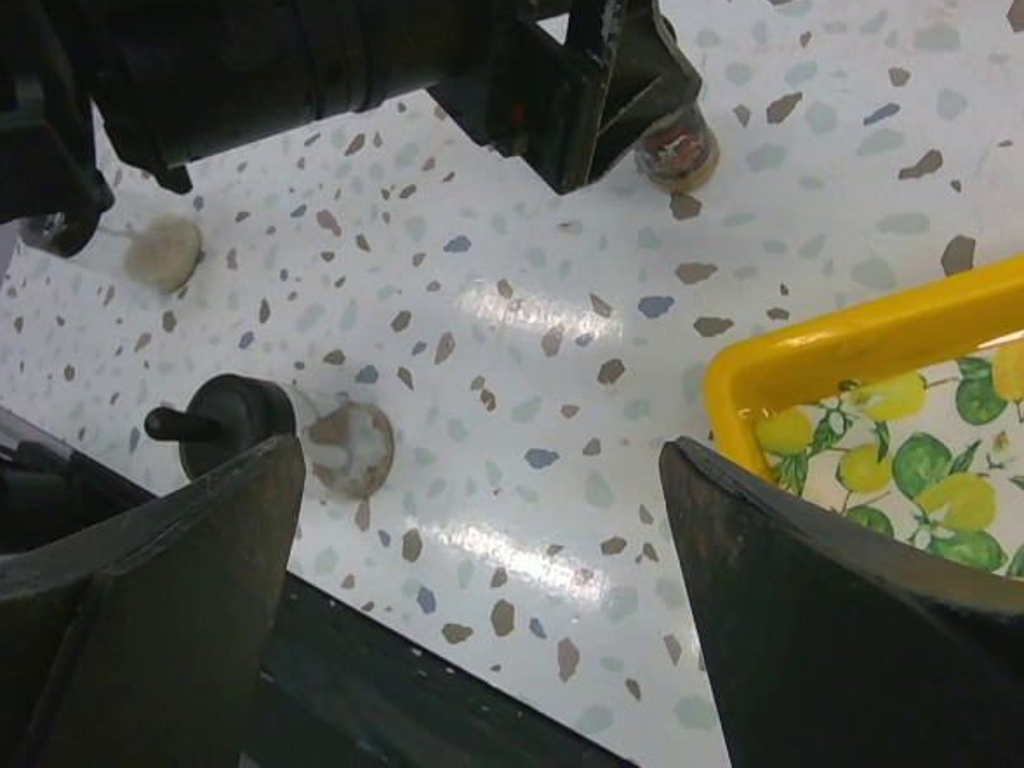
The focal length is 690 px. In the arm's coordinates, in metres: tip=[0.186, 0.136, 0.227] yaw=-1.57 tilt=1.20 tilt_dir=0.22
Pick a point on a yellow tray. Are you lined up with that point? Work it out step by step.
Yellow tray: pixel (932, 324)
Where the gripper would land if lowered vertically: (703, 498)
Error right in the image ~ 0.101 m
Error up in the image ~ 0.057 m
Image right, in the arm's axes = (cos(yaw), sin(yaw)) = (cos(-1.57), sin(-1.57)) = (0.001, -1.000)
Image up, in the arm's axes = (-sin(yaw), cos(yaw)) = (1.000, 0.001)
Move = error right * image right + error up * image up = 0.101 * (0.001, -1.000) + 0.057 * (1.000, 0.001) = (0.057, -0.101) m
New position = tip + move = (0.186, 0.136) + (0.057, -0.101) = (0.243, 0.035) m
Length of the move = sqrt(0.057**2 + (-0.101)**2) = 0.116 m
Lined up (within 0.02 m)? 0.116 >= 0.02, so no
